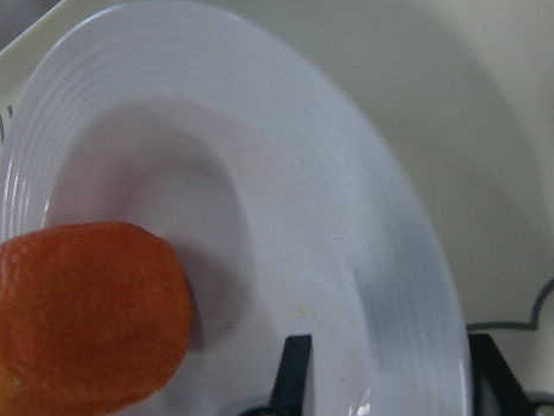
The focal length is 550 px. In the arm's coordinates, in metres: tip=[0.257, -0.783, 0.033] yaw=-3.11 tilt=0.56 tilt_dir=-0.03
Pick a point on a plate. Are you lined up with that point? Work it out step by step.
Plate: pixel (168, 118)
Going straight down, the gripper lands at: (387, 371)
Gap right in the picture ≈ -0.080 m
Gap up in the picture ≈ 0.075 m
Picture right, in the arm's axes = (cos(yaw), sin(yaw)) = (cos(-3.11), sin(-3.11)) = (-1.000, -0.032)
Picture up, in the arm's axes = (-sin(yaw), cos(yaw)) = (0.032, -1.000)
Move = gap right × picture right + gap up × picture up = -0.080 × (-1.000, -0.032) + 0.075 × (0.032, -1.000) = (0.082, -0.072) m
Goal = tip + move = (0.257, -0.783) + (0.082, -0.072) = (0.339, -0.855) m
Length of the move = √(0.082² + (-0.072)²) = 0.109 m
Lined up (within 0.02 m)? 0.109 ≥ 0.02, so no
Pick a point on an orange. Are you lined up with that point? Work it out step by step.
Orange: pixel (83, 305)
Going straight down, the gripper lands at: (387, 371)
Gap right in the picture ≈ -0.096 m
Gap up in the picture ≈ 0.013 m
Picture right, in the arm's axes = (cos(yaw), sin(yaw)) = (cos(-3.11), sin(-3.11)) = (-1.000, -0.032)
Picture up, in the arm's axes = (-sin(yaw), cos(yaw)) = (0.032, -1.000)
Move = gap right × picture right + gap up × picture up = -0.096 × (-1.000, -0.032) + 0.013 × (0.032, -1.000) = (0.096, -0.010) m
Goal = tip + move = (0.257, -0.783) + (0.096, -0.010) = (0.353, -0.793) m
Length of the move = √(0.096² + (-0.010)²) = 0.097 m
Lined up (within 0.02 m)? 0.097 ≥ 0.02, so no
